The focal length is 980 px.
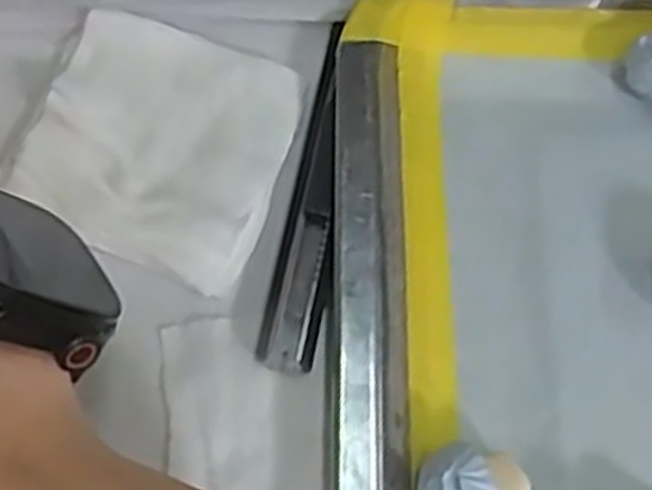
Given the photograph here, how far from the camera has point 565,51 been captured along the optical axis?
301 millimetres

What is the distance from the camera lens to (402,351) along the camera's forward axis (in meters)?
0.260

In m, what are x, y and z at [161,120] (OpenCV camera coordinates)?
(-0.049, -0.037, 0.285)

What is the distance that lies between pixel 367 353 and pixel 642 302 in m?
0.078

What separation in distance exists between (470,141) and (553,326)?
5.8 cm

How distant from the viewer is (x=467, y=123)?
11.49 inches

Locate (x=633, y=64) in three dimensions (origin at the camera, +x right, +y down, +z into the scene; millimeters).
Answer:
(88, -52, 286)

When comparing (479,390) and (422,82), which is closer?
(479,390)

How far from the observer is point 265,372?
0.863 feet

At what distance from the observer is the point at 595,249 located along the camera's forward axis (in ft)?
0.909

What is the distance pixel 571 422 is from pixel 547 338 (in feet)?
0.074

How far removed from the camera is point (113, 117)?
28.3 centimetres

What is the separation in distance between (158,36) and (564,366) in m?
0.150

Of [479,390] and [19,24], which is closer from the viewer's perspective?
[479,390]

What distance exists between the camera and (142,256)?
0.887ft

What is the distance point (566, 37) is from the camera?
30.1 centimetres

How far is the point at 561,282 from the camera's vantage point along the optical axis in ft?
0.902

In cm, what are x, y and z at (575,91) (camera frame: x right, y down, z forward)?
(7.4, -4.6, 29.7)

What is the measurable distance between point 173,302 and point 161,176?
0.121ft

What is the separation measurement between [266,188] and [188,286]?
3.6cm
